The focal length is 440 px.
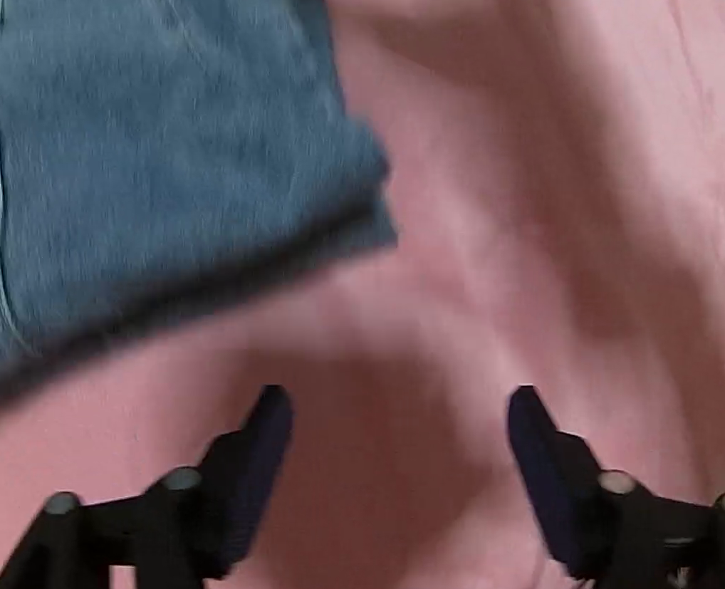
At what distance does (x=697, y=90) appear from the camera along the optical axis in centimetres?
20.5

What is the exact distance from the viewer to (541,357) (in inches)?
7.14

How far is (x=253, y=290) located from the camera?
16.8 centimetres

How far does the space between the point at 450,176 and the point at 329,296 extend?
0.071m

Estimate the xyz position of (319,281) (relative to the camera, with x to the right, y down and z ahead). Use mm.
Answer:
(-17, -5, 171)

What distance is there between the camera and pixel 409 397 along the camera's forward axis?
0.174m

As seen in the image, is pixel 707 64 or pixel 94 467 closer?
pixel 94 467

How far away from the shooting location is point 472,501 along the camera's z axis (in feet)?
0.585

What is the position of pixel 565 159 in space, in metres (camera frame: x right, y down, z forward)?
(0.097, -0.065, 0.188)

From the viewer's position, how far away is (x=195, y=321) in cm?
16.4

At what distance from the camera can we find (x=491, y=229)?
0.586ft

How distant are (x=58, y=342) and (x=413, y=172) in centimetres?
16.8

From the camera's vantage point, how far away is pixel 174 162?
6.32 inches

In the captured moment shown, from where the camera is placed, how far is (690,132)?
203 millimetres

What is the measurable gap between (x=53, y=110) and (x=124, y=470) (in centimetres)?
16.3

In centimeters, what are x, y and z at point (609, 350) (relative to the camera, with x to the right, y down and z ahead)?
(12.0, 2.8, 18.8)

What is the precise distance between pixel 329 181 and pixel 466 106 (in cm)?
7.2

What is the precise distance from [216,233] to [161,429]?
8.2 centimetres

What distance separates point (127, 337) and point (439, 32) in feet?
0.639
